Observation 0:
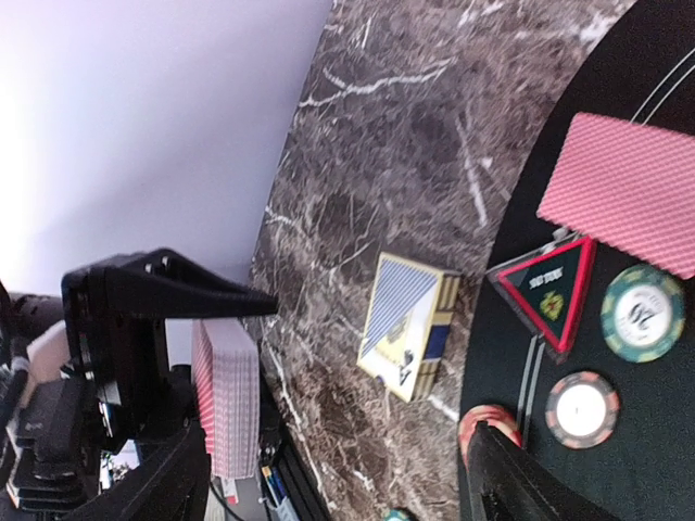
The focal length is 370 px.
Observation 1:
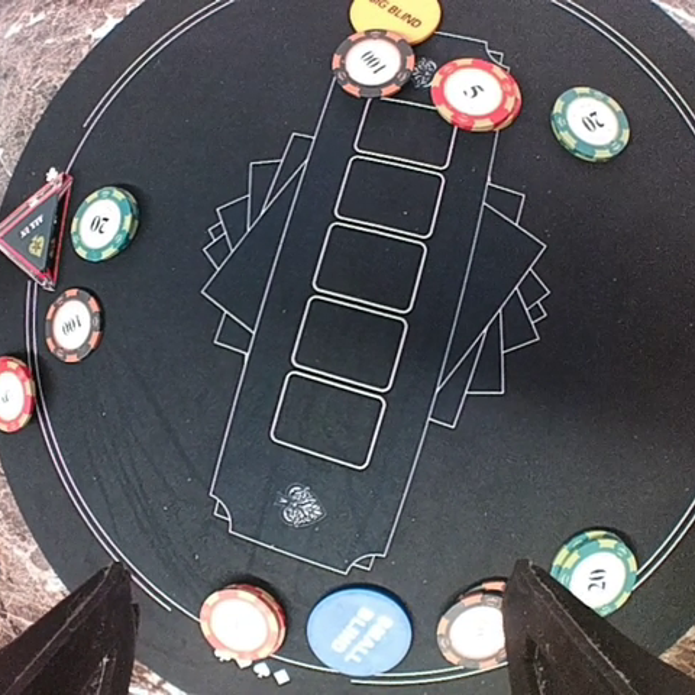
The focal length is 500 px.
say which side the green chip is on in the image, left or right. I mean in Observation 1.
Right
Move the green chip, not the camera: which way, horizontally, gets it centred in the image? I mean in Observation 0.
Left
